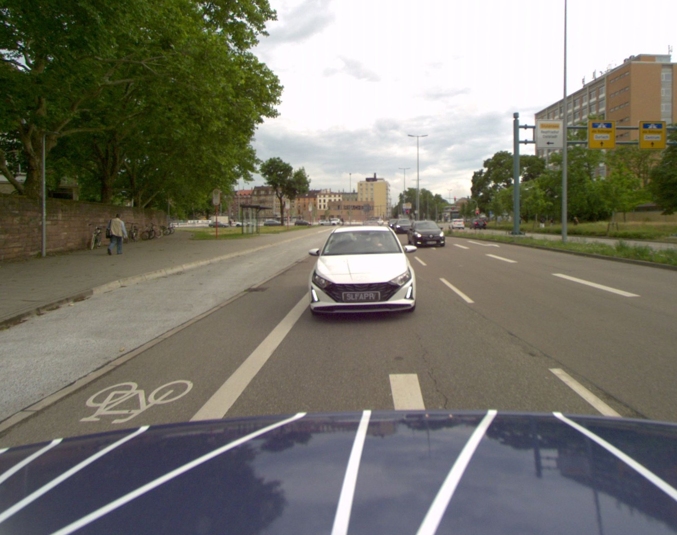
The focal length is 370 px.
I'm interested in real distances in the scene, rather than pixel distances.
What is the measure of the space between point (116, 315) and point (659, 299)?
10.4 meters

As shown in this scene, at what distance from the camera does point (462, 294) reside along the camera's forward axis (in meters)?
7.98

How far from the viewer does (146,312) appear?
7.68 meters

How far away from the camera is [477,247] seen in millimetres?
19256

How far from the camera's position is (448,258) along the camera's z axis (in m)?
15.3

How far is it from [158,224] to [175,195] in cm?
1524

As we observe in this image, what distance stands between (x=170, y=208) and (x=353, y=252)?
1815 inches

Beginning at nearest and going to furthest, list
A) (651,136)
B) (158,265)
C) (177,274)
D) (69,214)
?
(177,274)
(158,265)
(69,214)
(651,136)

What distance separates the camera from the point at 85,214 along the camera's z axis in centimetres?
1785

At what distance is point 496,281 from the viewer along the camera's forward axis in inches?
373

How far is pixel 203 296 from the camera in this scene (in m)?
9.08

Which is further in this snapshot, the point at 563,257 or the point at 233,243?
the point at 233,243

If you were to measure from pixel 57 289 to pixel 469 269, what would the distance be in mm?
11031

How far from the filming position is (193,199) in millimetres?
50161

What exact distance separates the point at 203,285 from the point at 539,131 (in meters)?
20.5

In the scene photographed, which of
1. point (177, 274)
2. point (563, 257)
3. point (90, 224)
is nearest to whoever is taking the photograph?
point (177, 274)

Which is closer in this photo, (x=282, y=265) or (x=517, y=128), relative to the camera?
(x=282, y=265)

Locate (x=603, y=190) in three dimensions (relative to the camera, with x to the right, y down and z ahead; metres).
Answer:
(21.22, -6.07, 27.39)

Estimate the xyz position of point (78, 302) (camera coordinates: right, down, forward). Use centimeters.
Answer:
(-522, 65, 813)

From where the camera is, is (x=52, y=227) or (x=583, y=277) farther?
(x=52, y=227)

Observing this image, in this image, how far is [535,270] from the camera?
36.0 ft

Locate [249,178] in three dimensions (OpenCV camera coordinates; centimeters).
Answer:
(-727, -751, 3094)

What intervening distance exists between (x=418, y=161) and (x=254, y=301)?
42225mm
